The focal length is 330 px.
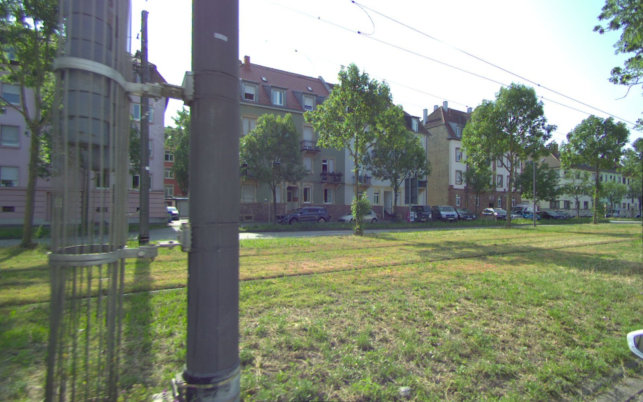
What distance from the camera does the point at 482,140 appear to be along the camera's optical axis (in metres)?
23.1

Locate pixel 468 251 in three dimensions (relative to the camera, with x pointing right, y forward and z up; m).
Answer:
(4.19, 9.55, -1.32)

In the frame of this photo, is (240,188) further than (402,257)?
Yes

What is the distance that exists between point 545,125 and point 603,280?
20298mm

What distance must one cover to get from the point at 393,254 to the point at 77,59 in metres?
8.22

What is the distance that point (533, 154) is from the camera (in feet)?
75.8

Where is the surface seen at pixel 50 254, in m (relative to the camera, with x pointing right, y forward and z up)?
(-7.13, 8.58, -1.28)

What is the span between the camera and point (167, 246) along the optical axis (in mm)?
10716

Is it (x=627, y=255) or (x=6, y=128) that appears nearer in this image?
(x=627, y=255)

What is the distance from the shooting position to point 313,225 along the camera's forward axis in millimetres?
25874

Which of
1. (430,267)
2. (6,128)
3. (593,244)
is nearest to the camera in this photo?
(430,267)

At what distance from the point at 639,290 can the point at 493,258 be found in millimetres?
3060

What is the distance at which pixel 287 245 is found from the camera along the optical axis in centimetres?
1073

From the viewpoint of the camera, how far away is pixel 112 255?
813cm

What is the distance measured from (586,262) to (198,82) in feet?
29.7

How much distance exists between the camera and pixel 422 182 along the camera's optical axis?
46796 millimetres

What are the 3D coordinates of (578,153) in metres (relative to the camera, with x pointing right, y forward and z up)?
(22.15, 28.64, 4.20)

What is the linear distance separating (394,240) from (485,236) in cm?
440

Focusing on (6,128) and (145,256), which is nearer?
(145,256)

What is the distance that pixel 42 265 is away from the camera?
705 centimetres

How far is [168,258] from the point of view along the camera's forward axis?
809 cm

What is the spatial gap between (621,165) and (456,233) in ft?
120

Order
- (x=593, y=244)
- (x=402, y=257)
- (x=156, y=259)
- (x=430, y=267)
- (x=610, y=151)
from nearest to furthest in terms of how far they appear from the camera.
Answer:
1. (x=430, y=267)
2. (x=156, y=259)
3. (x=402, y=257)
4. (x=593, y=244)
5. (x=610, y=151)
